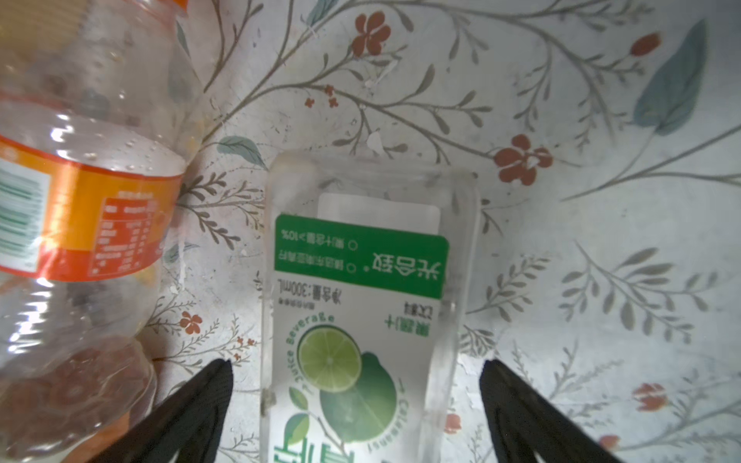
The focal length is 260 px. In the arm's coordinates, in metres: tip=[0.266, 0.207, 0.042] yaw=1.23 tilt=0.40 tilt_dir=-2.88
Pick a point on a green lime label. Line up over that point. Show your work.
Green lime label: pixel (361, 313)
Spot straight below the gripper: (354, 374)
Error right in the picture ≈ 0.004 m
Error up in the picture ≈ 0.026 m
Picture right, in the arm's axes = (cos(yaw), sin(yaw)) = (cos(1.23), sin(1.23)) = (0.334, 0.942)
Picture up, in the arm's axes = (-sin(yaw), cos(yaw)) = (-0.942, 0.334)
Move = error right * picture right + error up * picture up = 0.004 * (0.334, 0.942) + 0.026 * (-0.942, 0.334) = (-0.023, 0.012) m
New position = tip + move = (0.266, 0.207) + (-0.023, 0.012) = (0.243, 0.219) m
Distance to move = sqrt((-0.023)^2 + 0.012^2) = 0.026 m
Lined up to begin with (within 0.02 m)? 0.026 >= 0.02, so no
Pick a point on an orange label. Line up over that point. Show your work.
Orange label: pixel (80, 208)
Spot straight below the gripper: (354, 374)
Error right in the picture ≈ -0.086 m
Error up in the picture ≈ 0.057 m
Picture right, in the arm's axes = (cos(yaw), sin(yaw)) = (cos(1.23), sin(1.23)) = (0.334, 0.942)
Picture up, in the arm's axes = (-sin(yaw), cos(yaw)) = (-0.942, 0.334)
Move = error right * picture right + error up * picture up = -0.086 * (0.334, 0.942) + 0.057 * (-0.942, 0.334) = (-0.082, -0.062) m
New position = tip + move = (0.266, 0.207) + (-0.082, -0.062) = (0.184, 0.145) m
Distance to move = sqrt((-0.082)^2 + (-0.062)^2) = 0.103 m
Lined up to begin with (within 0.02 m)? 0.103 >= 0.02, so no
